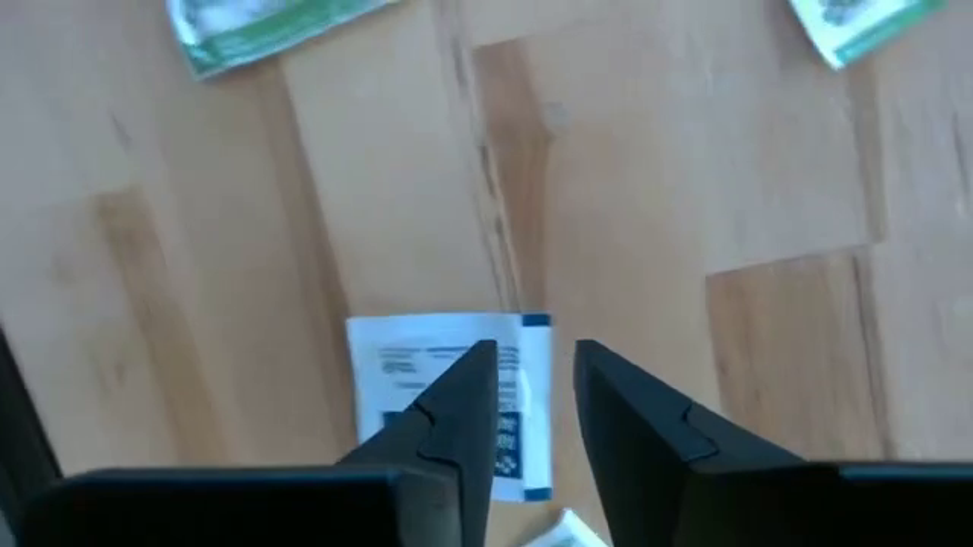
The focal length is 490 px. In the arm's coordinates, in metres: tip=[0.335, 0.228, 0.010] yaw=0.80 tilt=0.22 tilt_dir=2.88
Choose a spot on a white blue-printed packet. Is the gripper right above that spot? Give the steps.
White blue-printed packet: at (406, 347)
Going straight down, the gripper lands at: (545, 335)
Error right in the picture ≈ -0.038 m
Error up in the picture ≈ -0.004 m
Picture right, in the arm's axes = (cos(yaw), sin(yaw)) = (cos(0.80), sin(0.80)) = (0.697, 0.717)
Picture up, in the arm's axes = (-sin(yaw), cos(yaw)) = (-0.717, 0.697)
Move = error right × picture right + error up × picture up = -0.038 × (0.697, 0.717) + (-0.004) × (-0.717, 0.697) = (-0.024, -0.030) m
Target = tip + move = (0.335, 0.228) + (-0.024, -0.030) = (0.311, 0.198) m
Distance to move = √((-0.024)² + (-0.030)²) = 0.038 m
Lined up (within 0.02 m)? 0.038 ≥ 0.02, so no
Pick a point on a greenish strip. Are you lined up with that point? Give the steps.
Greenish strip: at (862, 43)
Going straight down, the gripper lands at: (545, 335)
Error right in the picture ≈ 0.070 m
Error up in the picture ≈ 0.070 m
Picture right, in the arm's axes = (cos(yaw), sin(yaw)) = (cos(0.80), sin(0.80)) = (0.697, 0.717)
Picture up, in the arm's axes = (-sin(yaw), cos(yaw)) = (-0.717, 0.697)
Move = error right × picture right + error up × picture up = 0.070 × (0.697, 0.717) + 0.070 × (-0.717, 0.697) = (-0.001, 0.099) m
Target = tip + move = (0.335, 0.228) + (-0.001, 0.099) = (0.334, 0.327) m
Distance to move = √((-0.001)² + 0.099²) = 0.099 m
Lined up (within 0.02 m)? 0.099 ≥ 0.02, so no
